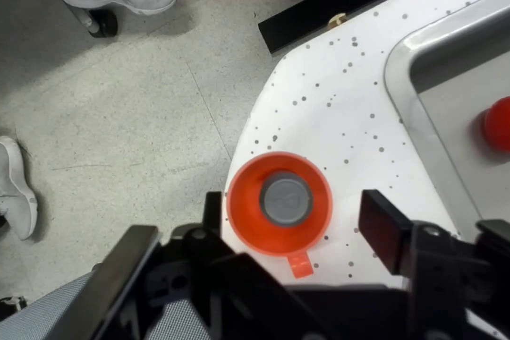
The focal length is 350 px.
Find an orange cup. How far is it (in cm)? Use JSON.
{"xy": [242, 208], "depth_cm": 19.1}
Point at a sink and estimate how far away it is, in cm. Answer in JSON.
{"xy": [425, 137], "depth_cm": 20.6}
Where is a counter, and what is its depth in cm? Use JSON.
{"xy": [335, 118], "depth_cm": 21.8}
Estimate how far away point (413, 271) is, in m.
0.093
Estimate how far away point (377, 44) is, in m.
0.215
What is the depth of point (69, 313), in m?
0.084
